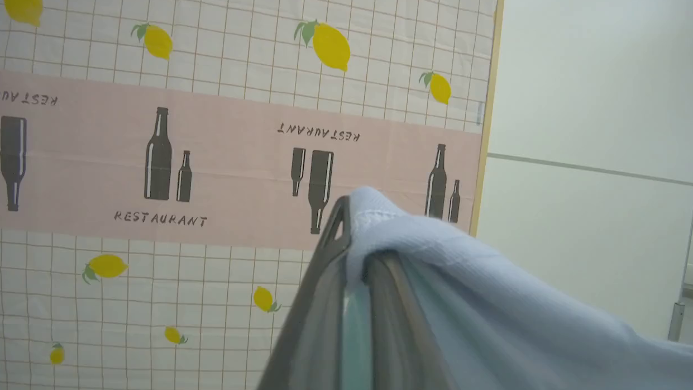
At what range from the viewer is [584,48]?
653 millimetres

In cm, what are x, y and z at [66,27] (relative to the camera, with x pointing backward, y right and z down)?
(-46.8, -53.3, -31.8)

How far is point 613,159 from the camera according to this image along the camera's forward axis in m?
0.700

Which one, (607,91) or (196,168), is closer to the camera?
(196,168)

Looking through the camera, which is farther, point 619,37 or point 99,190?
point 619,37

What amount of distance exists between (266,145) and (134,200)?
288 millimetres

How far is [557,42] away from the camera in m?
0.637

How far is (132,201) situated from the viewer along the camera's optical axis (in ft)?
1.770

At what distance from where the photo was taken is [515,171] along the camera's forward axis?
25.62 inches

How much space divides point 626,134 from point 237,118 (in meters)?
0.981

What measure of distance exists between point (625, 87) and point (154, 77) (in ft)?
3.686

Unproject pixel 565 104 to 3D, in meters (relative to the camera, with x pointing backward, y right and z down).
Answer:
(-0.664, 0.550, -0.228)

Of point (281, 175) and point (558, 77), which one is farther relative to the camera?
point (558, 77)

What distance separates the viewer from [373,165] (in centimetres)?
60.8

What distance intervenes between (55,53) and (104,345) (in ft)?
1.978

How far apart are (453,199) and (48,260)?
88.3cm

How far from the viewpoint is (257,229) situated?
1.917 ft

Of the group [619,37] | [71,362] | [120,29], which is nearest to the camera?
[120,29]

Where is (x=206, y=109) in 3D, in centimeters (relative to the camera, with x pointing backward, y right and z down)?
(-53.6, -28.2, -17.3)

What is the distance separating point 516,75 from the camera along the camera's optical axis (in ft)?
2.058

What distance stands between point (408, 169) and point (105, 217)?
0.647 meters

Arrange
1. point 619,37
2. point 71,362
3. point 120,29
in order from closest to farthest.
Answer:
1. point 120,29
2. point 71,362
3. point 619,37

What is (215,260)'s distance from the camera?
57.7cm
